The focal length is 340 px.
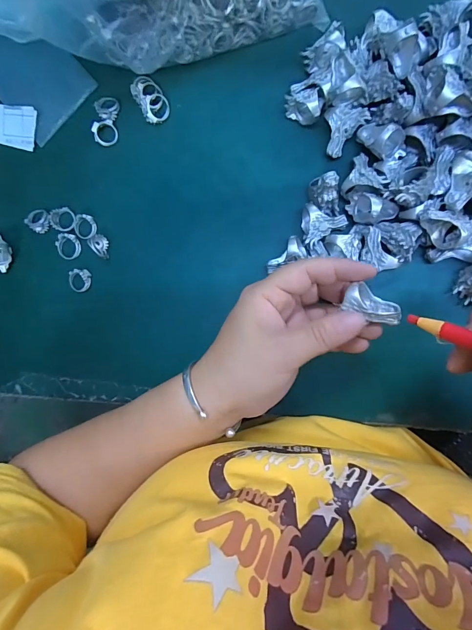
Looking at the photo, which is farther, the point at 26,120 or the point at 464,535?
the point at 26,120

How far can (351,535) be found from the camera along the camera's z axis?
180mm

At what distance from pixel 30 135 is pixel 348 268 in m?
0.319

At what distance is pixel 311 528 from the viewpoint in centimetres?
18.2

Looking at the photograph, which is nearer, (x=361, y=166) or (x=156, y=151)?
(x=361, y=166)

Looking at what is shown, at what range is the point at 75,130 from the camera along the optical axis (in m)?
0.318

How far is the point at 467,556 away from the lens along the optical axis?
16.7 cm

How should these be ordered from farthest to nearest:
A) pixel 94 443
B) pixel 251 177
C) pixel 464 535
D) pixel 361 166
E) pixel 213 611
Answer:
pixel 251 177
pixel 361 166
pixel 94 443
pixel 464 535
pixel 213 611

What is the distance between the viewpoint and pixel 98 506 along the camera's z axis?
0.758 ft

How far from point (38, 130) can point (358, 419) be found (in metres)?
0.391

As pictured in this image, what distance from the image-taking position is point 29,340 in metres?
0.342

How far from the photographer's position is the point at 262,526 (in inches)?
6.61

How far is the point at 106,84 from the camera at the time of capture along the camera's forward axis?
310mm

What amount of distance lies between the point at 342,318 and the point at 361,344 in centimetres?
3.1

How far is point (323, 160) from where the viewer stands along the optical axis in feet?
0.942

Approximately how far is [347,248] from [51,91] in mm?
302

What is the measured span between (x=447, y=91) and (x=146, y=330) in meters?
0.293

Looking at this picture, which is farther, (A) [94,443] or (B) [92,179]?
(B) [92,179]

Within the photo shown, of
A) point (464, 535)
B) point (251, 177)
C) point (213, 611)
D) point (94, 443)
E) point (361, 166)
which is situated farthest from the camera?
point (251, 177)

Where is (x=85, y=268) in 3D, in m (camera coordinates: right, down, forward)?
(-0.142, -0.044, 0.322)

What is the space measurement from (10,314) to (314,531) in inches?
13.12

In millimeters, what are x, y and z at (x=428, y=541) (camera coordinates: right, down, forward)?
(98, 116, 174)

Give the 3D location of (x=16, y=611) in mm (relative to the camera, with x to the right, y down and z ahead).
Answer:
(-87, 118, 136)
